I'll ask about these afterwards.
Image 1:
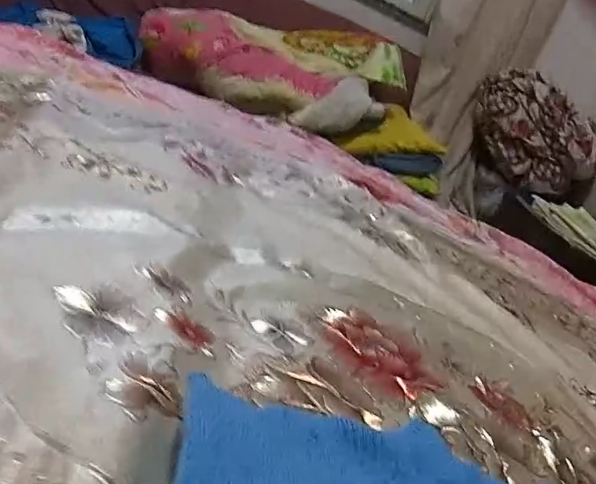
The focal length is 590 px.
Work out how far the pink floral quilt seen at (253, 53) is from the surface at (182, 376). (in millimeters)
~1476 mm
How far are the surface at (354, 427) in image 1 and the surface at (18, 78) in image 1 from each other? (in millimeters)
~631 mm
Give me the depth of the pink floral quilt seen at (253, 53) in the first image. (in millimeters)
~1615 mm
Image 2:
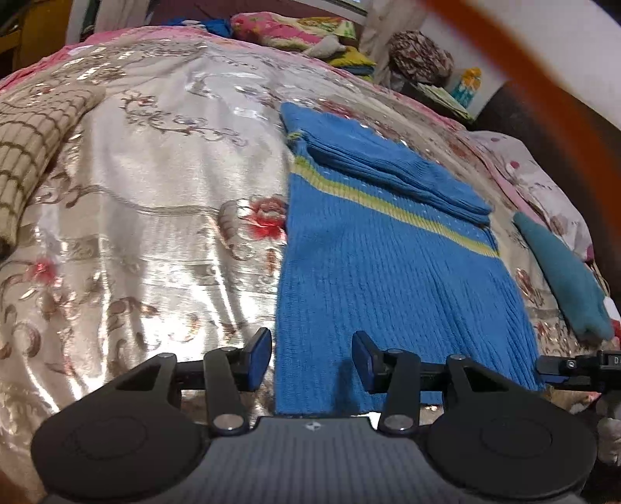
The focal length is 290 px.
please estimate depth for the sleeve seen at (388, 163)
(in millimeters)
~330 mm
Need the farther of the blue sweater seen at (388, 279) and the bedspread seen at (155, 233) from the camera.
the blue sweater
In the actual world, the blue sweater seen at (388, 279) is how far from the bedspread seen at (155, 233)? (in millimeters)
~178 mm
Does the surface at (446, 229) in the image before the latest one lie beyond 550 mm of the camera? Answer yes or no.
yes
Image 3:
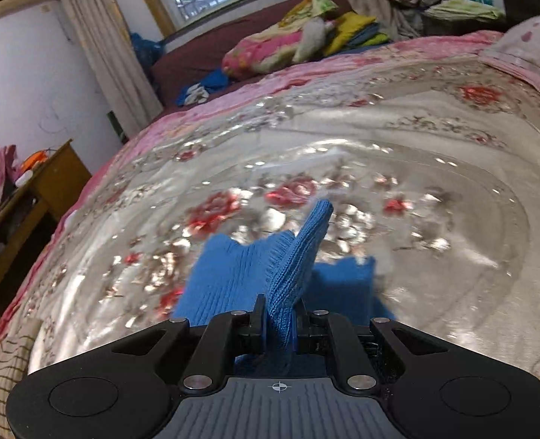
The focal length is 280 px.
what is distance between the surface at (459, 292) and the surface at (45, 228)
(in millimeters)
~1621 mm
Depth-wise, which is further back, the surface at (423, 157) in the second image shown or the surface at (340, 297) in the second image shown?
the surface at (423, 157) in the second image shown
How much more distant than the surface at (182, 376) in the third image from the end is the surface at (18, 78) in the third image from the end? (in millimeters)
~409 mm
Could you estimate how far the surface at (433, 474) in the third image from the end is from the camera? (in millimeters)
~281 mm
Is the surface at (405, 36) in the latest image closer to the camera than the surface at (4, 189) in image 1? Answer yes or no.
no
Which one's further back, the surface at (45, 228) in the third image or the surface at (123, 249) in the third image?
the surface at (45, 228) in the third image
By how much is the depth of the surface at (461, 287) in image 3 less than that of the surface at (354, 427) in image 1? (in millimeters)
86 mm
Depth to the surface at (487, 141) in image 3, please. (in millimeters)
~314 mm
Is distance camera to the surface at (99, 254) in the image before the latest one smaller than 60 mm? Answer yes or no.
no
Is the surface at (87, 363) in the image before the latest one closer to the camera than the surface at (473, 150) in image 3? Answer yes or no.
yes
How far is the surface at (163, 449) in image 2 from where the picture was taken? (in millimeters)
~46 mm
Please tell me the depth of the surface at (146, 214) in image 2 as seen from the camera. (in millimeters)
~177 mm
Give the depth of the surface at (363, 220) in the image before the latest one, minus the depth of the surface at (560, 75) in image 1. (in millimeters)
-1882 mm
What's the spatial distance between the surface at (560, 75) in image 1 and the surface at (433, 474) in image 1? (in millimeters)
~2275 mm
